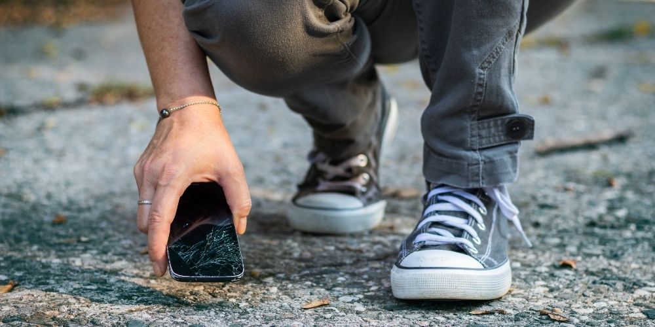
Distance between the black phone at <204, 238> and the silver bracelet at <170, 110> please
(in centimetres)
about 12.0 centimeters
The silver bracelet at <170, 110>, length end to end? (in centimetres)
about 5.4 centimeters
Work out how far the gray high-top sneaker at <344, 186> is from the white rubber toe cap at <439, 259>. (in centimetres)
about 27.0 centimeters
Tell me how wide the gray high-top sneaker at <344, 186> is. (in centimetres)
about 10.7 centimeters
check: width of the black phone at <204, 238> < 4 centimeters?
no
